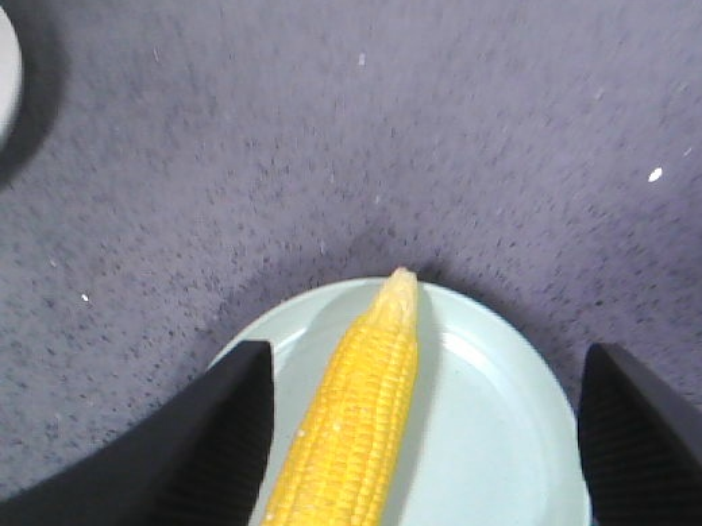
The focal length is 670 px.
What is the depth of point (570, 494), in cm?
29.0
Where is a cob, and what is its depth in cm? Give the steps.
Pixel: (326, 505)
Endpoints: (307, 412), (398, 445)
Size in pixels = √((398 − 307)² + (445 − 412)²) = 97 px
Physical size ≈ 4.2 cm
Depth = focal length × physical size / size in pixels = 670 × 4.2 / 97 = 29.0 cm
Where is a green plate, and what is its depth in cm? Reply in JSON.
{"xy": [488, 491], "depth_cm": 30.4}
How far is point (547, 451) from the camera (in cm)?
30.4
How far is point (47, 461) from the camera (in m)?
0.33
